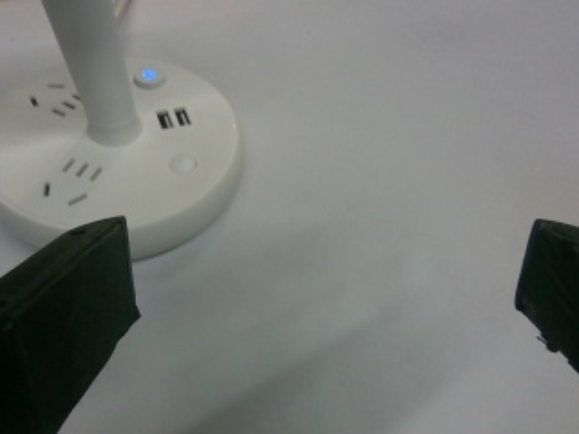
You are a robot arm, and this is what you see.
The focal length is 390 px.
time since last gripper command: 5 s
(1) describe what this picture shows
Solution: a round white base with power sockets, usb ports and an upright pole sits on a pale surface, with two dark gripper fingers spread open at the sides of the view.
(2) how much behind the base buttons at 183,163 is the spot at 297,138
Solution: 6.1 cm
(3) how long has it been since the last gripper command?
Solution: 5 seconds
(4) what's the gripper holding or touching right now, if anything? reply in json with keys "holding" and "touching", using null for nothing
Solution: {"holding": null, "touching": null}
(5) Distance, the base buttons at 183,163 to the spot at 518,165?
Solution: 21.2 cm
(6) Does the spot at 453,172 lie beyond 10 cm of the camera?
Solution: Yes
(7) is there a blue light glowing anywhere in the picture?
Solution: yes, there is
